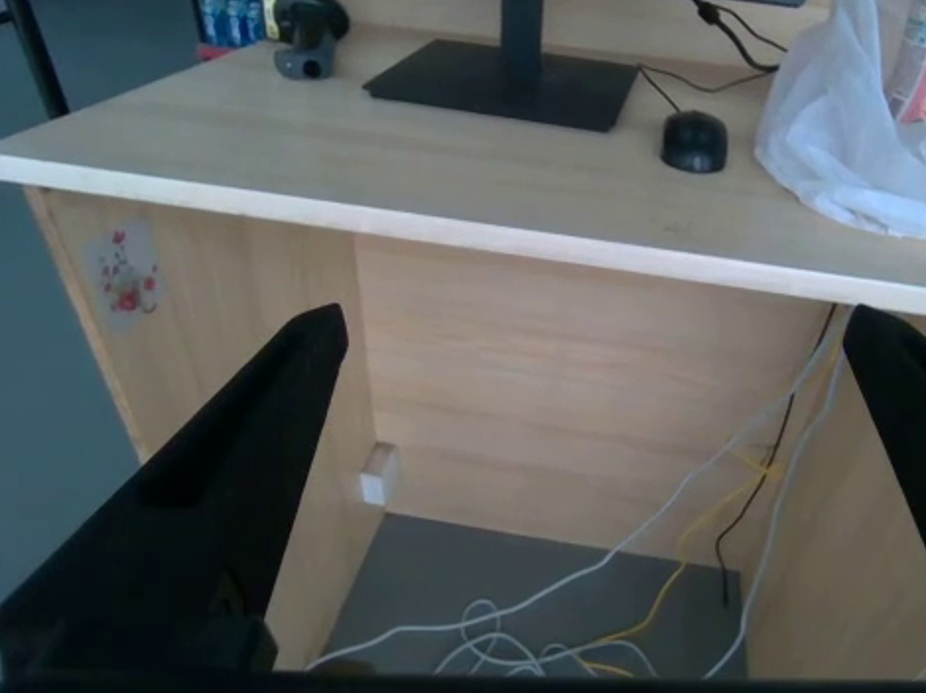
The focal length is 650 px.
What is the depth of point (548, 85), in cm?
62.2
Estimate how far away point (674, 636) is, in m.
1.22
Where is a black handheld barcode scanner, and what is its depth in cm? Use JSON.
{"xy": [308, 32], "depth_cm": 62.3}
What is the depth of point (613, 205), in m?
0.44
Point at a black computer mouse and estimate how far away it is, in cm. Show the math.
Position in the image: (694, 144)
Edges: (662, 139), (728, 145)
Size in pixels = √((728 − 662)² + (145 − 139)²) = 66 px
True size ≈ 5.3 cm
Distance from the camera = focal length × true size ÷ size in pixels = 650 × 5.3 ÷ 66 = 52.2 cm
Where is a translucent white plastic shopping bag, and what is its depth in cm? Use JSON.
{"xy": [909, 162], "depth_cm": 43.1}
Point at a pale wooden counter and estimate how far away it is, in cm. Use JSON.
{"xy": [416, 172], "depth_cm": 45.7}
